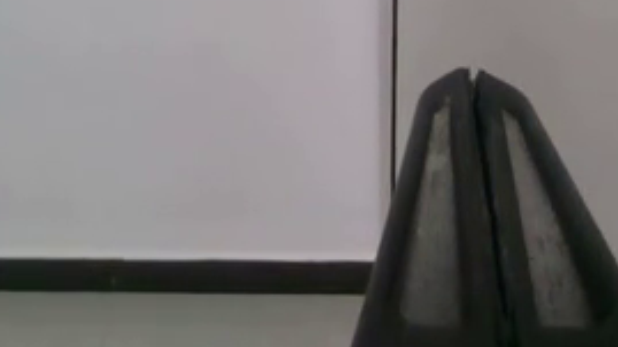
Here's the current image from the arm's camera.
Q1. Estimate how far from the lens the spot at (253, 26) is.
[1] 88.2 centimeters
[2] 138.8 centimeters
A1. [1]

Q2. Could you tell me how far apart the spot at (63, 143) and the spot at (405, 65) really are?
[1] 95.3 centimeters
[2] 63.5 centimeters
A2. [2]

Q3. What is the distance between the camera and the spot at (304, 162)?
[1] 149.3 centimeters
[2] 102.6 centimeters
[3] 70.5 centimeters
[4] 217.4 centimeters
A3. [2]

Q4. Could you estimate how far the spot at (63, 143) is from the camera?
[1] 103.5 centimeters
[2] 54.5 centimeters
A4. [1]

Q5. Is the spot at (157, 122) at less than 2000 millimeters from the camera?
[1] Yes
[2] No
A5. [1]

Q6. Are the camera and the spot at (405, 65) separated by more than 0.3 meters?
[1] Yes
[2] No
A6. [1]

